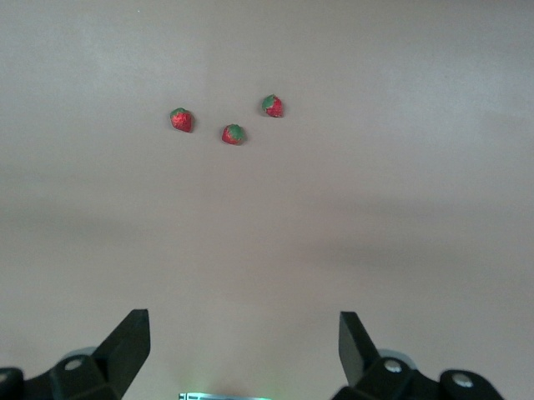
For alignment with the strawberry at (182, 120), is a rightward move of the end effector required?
No

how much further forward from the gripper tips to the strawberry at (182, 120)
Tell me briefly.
Around 371 millimetres to go.

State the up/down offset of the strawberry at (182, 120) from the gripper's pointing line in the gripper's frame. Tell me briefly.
Shift 147 millimetres up to line up.

